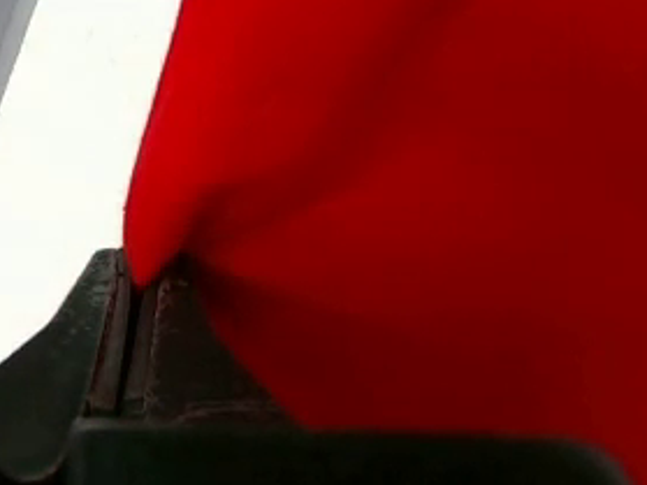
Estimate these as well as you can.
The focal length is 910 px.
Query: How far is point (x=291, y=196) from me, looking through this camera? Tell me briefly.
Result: About 13.8 centimetres.
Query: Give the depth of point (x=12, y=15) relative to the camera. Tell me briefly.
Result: Roughly 24.4 centimetres.
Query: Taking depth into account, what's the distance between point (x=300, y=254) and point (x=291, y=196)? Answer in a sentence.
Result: That's roughly 0.9 centimetres.
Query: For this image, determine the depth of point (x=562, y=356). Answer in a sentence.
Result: It's about 14.4 centimetres away.
